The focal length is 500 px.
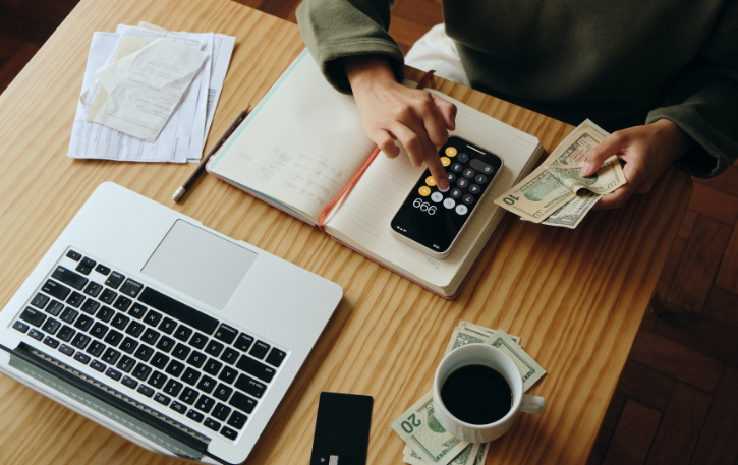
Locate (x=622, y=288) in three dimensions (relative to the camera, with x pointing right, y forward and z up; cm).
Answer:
(31, 62, -7)

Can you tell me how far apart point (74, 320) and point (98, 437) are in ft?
0.47

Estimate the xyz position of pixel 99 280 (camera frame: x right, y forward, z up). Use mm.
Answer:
(-342, 638, -61)

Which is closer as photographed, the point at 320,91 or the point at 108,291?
the point at 108,291

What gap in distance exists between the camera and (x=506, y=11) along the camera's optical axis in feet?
2.56

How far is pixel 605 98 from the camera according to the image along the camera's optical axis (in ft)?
2.80

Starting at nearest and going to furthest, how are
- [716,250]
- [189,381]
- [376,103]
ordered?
[189,381] → [376,103] → [716,250]

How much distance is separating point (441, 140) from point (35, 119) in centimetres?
61

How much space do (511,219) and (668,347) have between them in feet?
3.10

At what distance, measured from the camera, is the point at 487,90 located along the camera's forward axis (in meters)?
0.96

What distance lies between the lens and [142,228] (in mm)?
672

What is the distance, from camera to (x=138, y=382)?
23.1 inches

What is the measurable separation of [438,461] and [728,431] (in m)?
1.09

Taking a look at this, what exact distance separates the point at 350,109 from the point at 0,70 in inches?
64.1

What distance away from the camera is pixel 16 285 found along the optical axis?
654mm

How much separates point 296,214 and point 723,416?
1.23 metres

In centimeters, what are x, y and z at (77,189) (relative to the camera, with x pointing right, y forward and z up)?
(-41, 72, 6)

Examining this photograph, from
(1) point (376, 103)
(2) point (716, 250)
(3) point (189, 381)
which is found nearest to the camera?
(3) point (189, 381)

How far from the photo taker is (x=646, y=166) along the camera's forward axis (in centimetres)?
63

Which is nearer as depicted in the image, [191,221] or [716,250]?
[191,221]

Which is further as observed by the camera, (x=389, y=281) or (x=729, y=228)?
(x=729, y=228)

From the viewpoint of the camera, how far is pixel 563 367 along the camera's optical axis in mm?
585

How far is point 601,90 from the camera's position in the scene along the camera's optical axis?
825 millimetres
